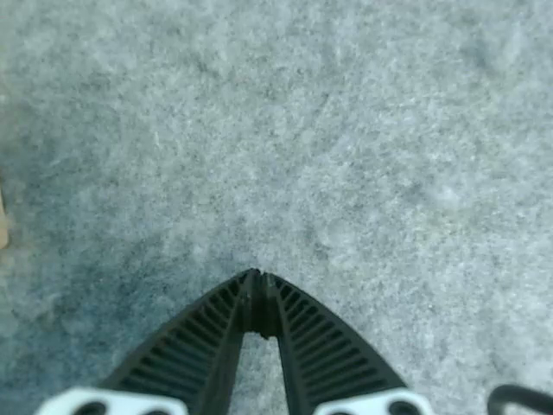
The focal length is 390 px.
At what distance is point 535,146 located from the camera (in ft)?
0.46

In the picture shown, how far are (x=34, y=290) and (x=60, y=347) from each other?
0.073 ft

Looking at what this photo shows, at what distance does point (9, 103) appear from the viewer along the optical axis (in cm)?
15.0

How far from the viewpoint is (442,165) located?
14.0cm

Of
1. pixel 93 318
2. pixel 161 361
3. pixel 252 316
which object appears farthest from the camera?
pixel 93 318

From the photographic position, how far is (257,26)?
0.495 feet

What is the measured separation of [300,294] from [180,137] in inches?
2.96

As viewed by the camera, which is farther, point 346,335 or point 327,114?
point 327,114

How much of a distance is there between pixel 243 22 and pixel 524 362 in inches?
6.18

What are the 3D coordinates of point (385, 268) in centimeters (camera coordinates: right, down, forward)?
(3.5, 2.1, 13.6)

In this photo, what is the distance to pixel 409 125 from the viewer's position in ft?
0.47

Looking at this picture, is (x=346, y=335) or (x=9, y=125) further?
(x=9, y=125)

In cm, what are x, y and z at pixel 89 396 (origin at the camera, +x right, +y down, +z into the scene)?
(-3.6, 3.5, 7.2)

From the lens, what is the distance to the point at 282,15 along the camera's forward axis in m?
0.15

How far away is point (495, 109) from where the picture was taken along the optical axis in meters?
0.14

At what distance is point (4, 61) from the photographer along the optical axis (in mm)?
153

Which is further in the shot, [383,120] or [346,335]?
[383,120]

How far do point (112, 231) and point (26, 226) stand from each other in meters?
0.03

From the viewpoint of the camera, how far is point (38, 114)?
0.488 ft

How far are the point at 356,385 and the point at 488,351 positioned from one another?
0.234ft

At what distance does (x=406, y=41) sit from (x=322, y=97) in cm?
3.8

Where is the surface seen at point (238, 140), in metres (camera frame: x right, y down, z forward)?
(-0.017, -0.025, 0.145)

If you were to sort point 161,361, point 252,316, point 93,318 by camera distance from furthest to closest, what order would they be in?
point 93,318, point 252,316, point 161,361
